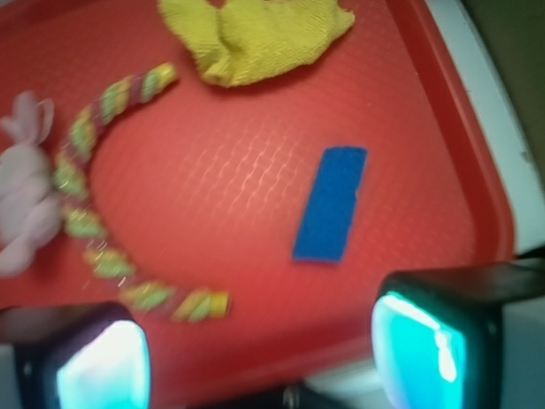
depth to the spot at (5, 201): 0.167m
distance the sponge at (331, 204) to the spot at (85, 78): 0.186m
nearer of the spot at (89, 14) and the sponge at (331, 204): the sponge at (331, 204)
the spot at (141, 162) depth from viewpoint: 0.198m
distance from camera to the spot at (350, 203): 0.182m
